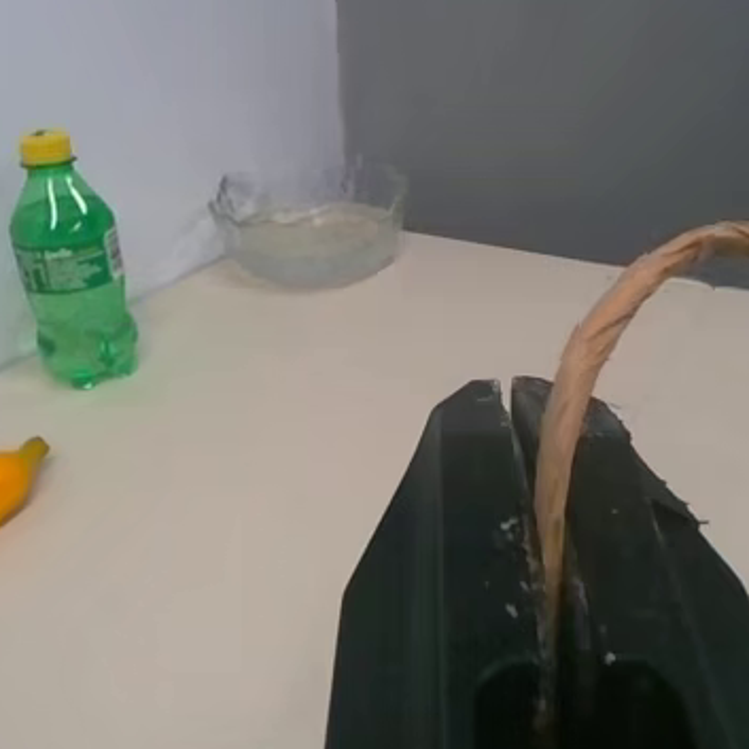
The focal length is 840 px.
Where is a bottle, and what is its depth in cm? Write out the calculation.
Position in the image: (64, 236)
Edge pixels: (38, 133), (100, 380)
Size in the image = sqrt((100 - 38)**2 + (380 - 133)**2) = 255 px
Real size ~ 16.0 cm
Distance = focal length * real size / size in the image = 840 * 16.0 / 255 = 52.7 cm
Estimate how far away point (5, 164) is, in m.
0.548
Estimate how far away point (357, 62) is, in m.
0.840
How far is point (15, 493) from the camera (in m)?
0.418
